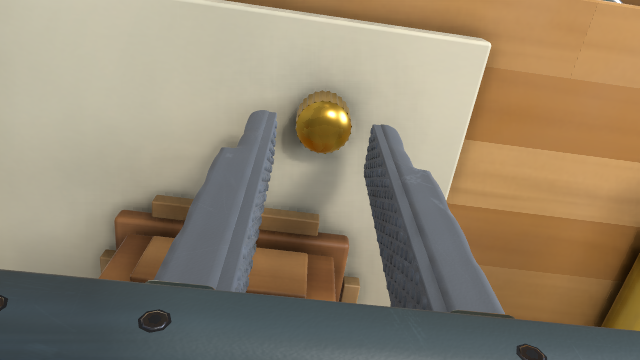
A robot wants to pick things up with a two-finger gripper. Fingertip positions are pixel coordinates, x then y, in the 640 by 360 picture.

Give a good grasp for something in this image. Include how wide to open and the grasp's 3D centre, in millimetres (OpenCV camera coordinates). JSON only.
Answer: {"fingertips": [[275, 119], [369, 117]], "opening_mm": 47, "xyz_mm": [1, -31, 235]}

